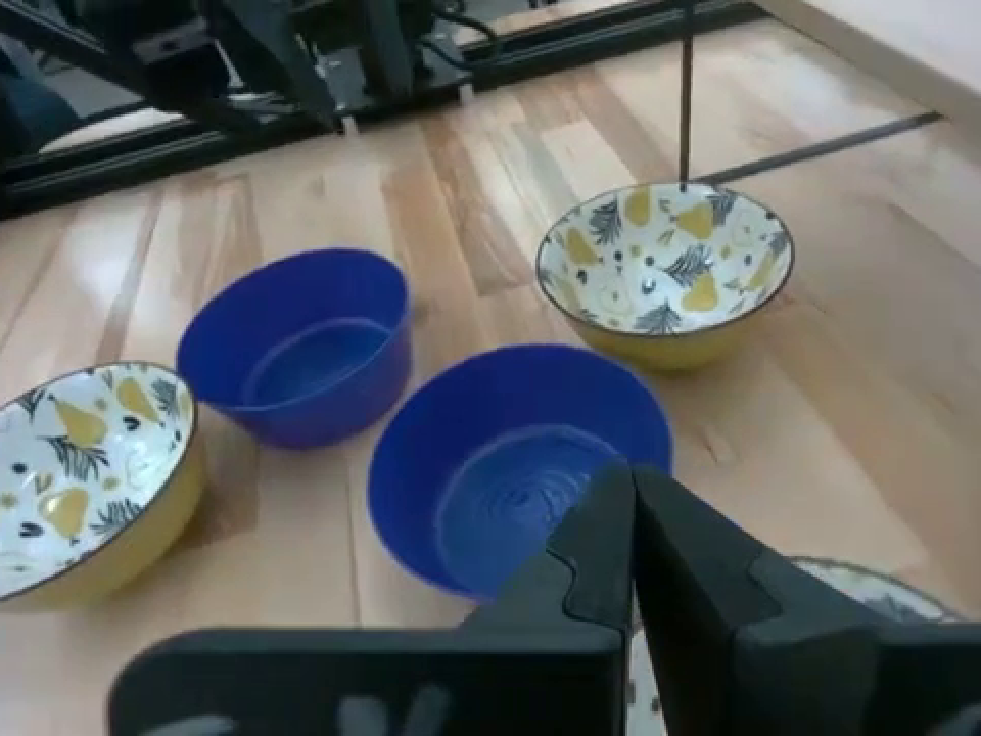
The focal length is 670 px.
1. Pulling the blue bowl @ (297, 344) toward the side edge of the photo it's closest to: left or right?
left
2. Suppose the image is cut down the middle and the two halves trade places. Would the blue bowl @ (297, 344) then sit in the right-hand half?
yes
